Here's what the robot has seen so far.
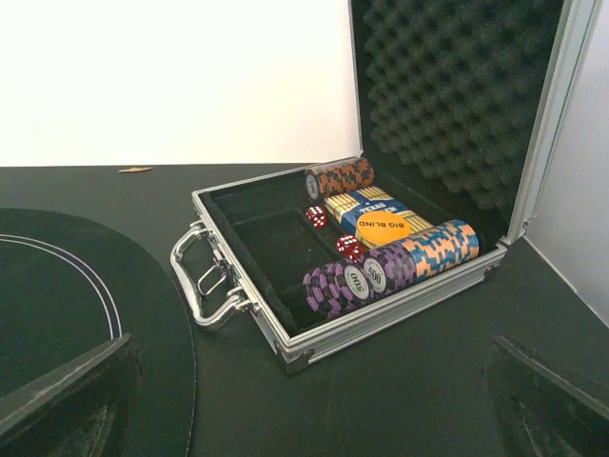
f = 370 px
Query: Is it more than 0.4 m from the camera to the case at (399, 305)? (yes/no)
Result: No
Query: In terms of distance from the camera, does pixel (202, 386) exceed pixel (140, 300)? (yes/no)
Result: No
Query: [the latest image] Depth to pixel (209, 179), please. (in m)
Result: Approx. 0.459 m
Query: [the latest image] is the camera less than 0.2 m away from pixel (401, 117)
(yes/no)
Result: No
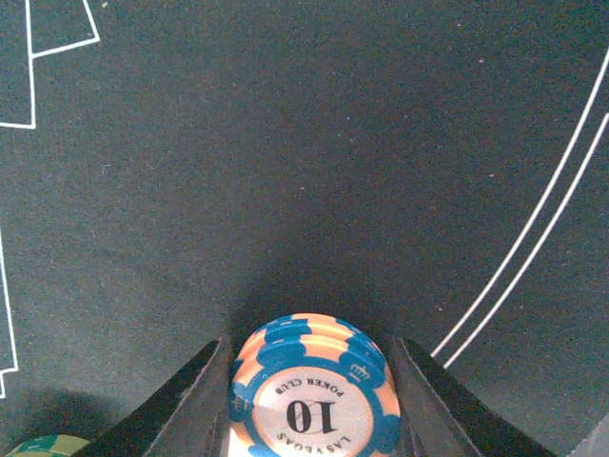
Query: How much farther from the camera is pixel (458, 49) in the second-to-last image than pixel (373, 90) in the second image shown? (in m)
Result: 0.181 m
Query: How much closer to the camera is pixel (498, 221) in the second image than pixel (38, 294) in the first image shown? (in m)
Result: 0.200 m
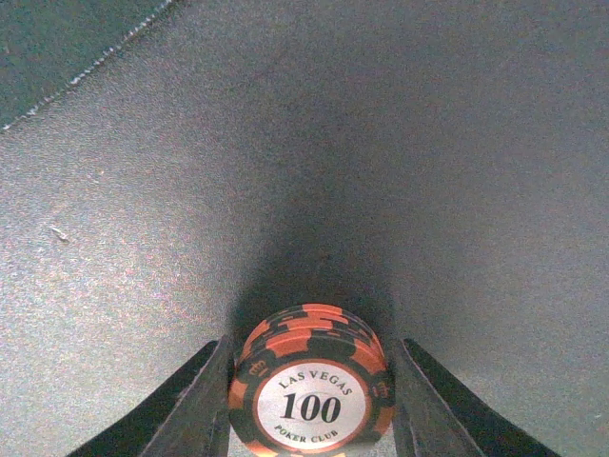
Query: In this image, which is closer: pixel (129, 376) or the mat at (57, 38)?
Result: The mat at (57, 38)
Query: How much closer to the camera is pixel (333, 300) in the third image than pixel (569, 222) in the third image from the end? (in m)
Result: 0.279 m
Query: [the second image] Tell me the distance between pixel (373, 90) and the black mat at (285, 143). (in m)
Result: Approx. 0.024 m
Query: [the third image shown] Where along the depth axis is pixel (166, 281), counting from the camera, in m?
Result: Approx. 0.094 m
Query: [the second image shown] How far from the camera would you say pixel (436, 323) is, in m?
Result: Approx. 0.099 m
